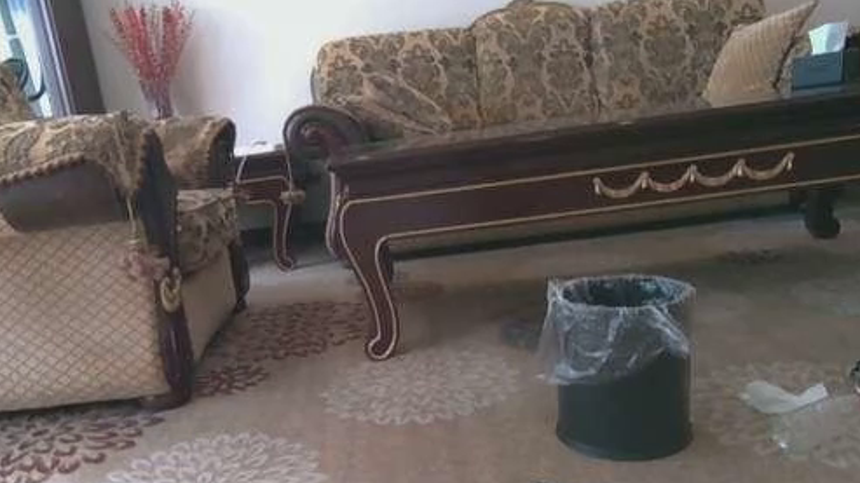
Operator: Before I do anything, I need to know how wide the trash bin at x=616, y=339 is. Give it in inches. Round it. Digits only.
Robot: 9
Operator: Distance of the trash bin at x=616, y=339 from the lens? Give it in inches. Round it. Digits only.
Robot: 42
